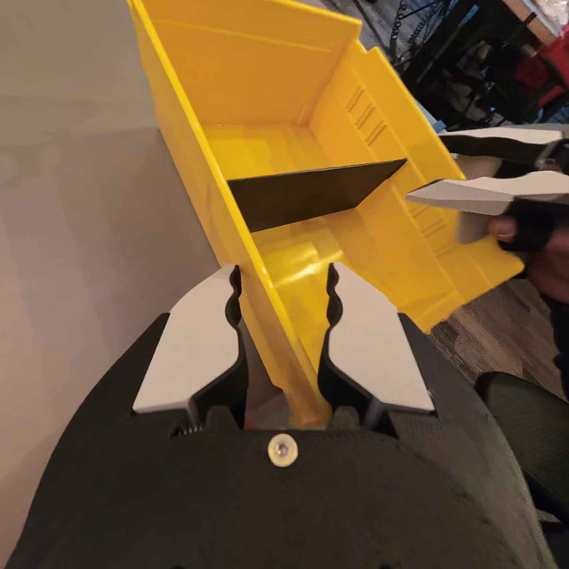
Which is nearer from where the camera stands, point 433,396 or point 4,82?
point 433,396

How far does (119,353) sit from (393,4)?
4.40 meters

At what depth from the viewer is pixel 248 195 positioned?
166 millimetres

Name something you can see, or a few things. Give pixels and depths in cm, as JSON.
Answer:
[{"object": "black divider", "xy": [301, 196], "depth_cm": 20.3}, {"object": "empty yellow bin", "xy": [246, 76], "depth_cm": 22.3}]

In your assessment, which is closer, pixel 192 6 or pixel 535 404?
pixel 192 6

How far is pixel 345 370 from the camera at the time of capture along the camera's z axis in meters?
0.07

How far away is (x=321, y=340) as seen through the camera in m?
0.22

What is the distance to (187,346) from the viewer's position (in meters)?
0.08

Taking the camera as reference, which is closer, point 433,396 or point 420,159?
point 433,396

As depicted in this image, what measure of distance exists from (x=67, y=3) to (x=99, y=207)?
23.9cm

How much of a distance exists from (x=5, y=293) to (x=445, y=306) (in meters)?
0.34

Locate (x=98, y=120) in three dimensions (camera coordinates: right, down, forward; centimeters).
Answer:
(-16.5, -14.5, 21.1)

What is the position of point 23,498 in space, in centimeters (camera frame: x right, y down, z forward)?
(-13.7, 11.2, 12.5)

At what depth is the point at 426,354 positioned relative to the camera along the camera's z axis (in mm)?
74

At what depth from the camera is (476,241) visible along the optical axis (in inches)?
8.23

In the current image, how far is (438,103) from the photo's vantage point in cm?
209.9

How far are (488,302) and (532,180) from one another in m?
1.81

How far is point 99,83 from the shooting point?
8.82 inches
